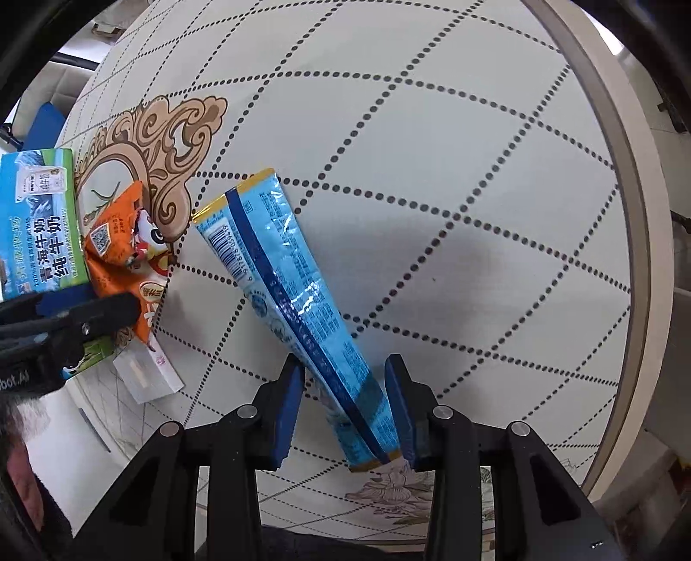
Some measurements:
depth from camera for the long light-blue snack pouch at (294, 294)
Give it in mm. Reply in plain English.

The long light-blue snack pouch at (294, 294) sits 109 mm from the camera.

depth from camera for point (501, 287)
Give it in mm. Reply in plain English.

Point (501, 287) sits 113 mm from the camera.

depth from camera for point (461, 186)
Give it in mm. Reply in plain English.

Point (461, 186) sits 105 mm from the camera.

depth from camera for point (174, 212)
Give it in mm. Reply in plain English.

Point (174, 212) sits 143 mm from the camera.

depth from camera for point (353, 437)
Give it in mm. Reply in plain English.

Point (353, 437) sits 119 mm from the camera.

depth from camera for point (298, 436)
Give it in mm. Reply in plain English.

Point (298, 436) sits 170 mm from the camera.

